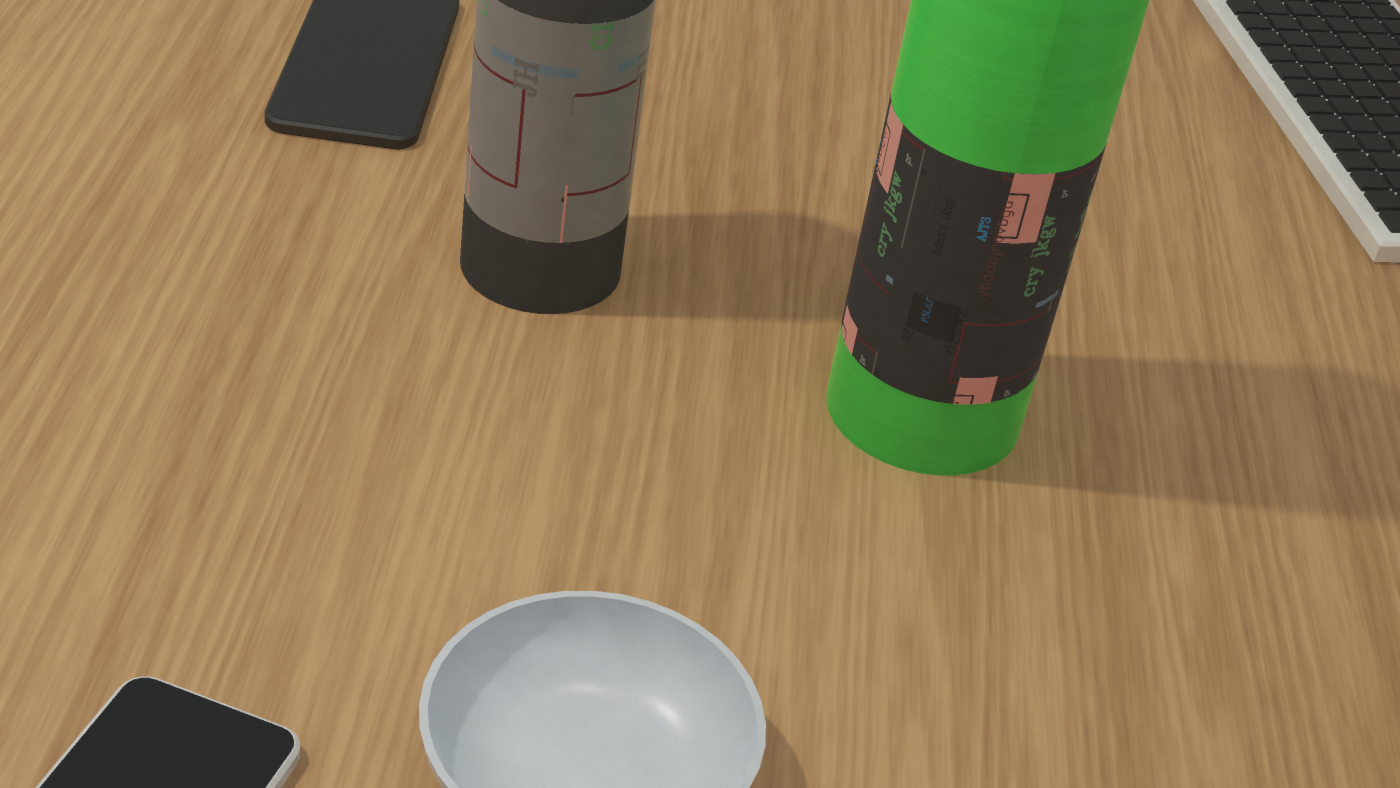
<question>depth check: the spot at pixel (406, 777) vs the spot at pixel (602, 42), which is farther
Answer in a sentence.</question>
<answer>Between the spot at pixel (406, 777) and the spot at pixel (602, 42), the more distant from the lens is the spot at pixel (602, 42).</answer>
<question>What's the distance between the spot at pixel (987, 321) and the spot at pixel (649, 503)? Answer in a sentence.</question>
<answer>The distance from the spot at pixel (987, 321) to the spot at pixel (649, 503) is 15.7cm.</answer>
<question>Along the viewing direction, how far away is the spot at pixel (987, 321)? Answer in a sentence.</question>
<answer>The camera is separated from the spot at pixel (987, 321) by 81.3cm.</answer>
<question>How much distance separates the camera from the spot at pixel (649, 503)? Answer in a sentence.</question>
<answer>The photo places the spot at pixel (649, 503) at a depth of 82.8cm.</answer>
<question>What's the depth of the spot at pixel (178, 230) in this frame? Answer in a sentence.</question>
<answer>Along the camera's viewing axis, the spot at pixel (178, 230) is 93.2cm out.</answer>
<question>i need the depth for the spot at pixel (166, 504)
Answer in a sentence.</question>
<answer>The spot at pixel (166, 504) has a depth from the camera of 79.1cm.</answer>
